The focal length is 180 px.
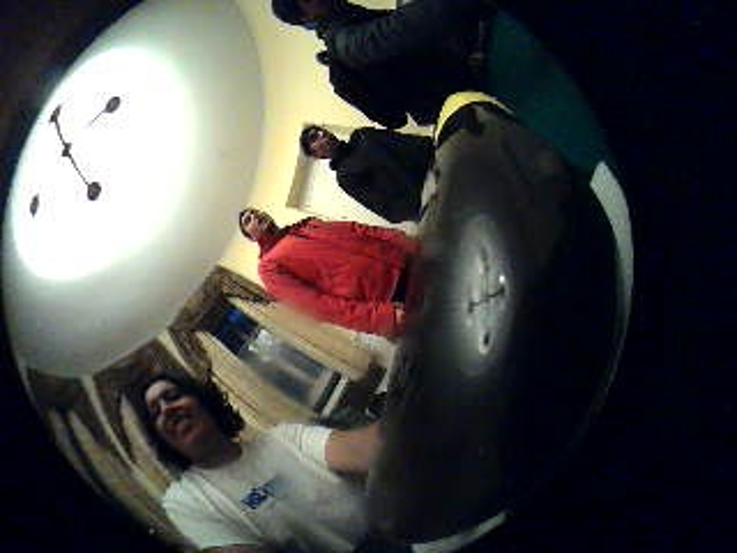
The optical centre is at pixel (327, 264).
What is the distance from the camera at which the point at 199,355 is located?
210.4cm

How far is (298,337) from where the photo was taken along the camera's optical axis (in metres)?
2.277

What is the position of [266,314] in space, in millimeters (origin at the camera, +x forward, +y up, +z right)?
(2487, -735, -895)

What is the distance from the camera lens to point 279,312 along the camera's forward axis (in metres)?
2.515

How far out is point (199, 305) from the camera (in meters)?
2.541

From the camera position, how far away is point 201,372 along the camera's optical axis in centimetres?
197.3

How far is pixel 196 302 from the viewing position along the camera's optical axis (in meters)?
2.562

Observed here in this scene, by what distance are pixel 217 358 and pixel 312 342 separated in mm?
1439

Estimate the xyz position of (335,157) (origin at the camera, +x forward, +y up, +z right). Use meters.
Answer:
(0.936, 0.618, 0.046)

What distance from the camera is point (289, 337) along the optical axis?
2289 millimetres

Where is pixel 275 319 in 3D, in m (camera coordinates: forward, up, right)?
(2.446, -0.786, -0.744)

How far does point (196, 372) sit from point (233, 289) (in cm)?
143.3

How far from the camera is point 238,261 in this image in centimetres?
301.8

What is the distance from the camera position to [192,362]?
2.020 meters
